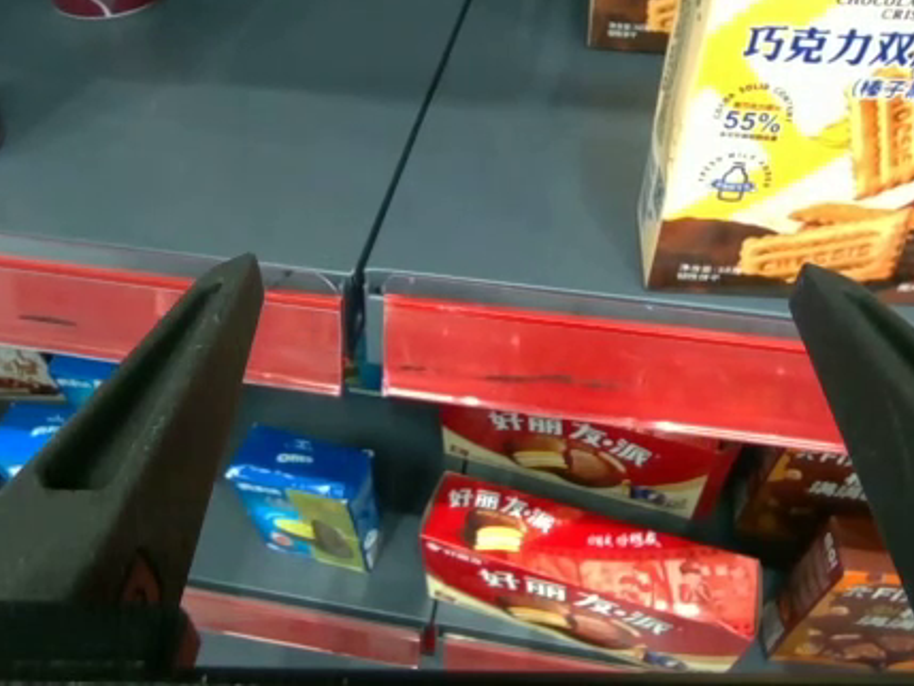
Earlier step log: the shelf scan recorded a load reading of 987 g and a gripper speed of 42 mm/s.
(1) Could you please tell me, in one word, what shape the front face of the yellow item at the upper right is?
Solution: Rectangular
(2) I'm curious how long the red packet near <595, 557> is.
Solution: 24.3 cm
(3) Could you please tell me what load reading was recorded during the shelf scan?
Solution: The recorded load reading was 987 g.
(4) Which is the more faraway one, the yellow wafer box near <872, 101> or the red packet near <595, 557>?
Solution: The red packet
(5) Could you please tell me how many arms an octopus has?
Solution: An octopus has eight arms.
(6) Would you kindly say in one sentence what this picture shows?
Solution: The picture shows boxed snacks on dark store shelves with red strips along the edges, seen between two dark gripper fingers.
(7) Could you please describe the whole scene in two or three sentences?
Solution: Two dark gripper fingers frame a view of grey shelves with red strips along their front edges. A yellow and brown biscuit box stands on the upper shelf at the right. Below it are red pie boxes, blue packages and brown boxes, with some empty space between them.
